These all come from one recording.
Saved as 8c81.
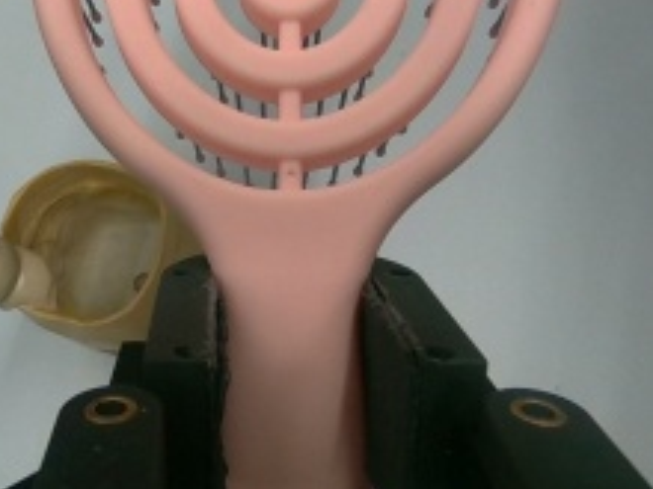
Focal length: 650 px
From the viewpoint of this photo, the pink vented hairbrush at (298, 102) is 82 mm away.
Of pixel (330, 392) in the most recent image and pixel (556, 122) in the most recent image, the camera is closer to pixel (330, 392) in the most recent image.
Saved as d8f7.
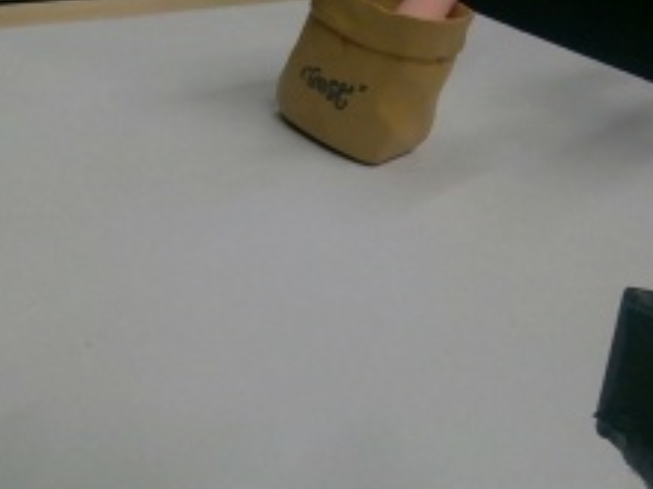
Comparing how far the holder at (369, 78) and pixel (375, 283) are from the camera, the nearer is pixel (375, 283).
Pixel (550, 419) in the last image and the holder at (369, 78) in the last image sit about 174 mm from each other.
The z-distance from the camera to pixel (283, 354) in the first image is 79 mm.
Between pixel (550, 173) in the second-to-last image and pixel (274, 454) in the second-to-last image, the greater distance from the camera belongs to pixel (550, 173) in the second-to-last image.
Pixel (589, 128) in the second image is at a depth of 493 mm.
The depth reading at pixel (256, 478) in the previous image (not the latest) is 78 mm.
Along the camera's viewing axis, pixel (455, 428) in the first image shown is 69 mm out.
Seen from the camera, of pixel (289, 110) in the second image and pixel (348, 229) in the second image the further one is pixel (289, 110) in the second image.
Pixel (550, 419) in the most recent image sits 227 mm from the camera.
